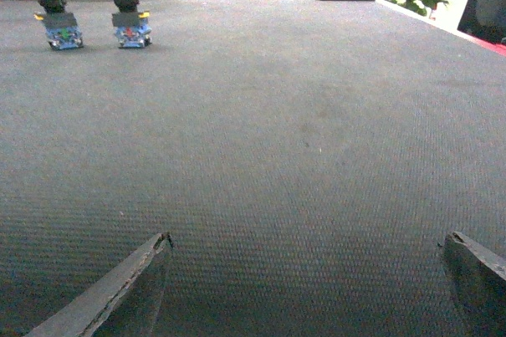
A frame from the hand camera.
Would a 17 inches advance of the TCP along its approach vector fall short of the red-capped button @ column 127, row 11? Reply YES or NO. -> NO.
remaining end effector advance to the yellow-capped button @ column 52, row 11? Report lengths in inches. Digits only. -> 13.2
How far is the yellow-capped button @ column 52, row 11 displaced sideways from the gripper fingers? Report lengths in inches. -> left 10.4
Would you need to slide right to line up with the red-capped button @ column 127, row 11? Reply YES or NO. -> NO.
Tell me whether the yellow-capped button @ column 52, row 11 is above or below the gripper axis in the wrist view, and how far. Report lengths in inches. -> up 1.2
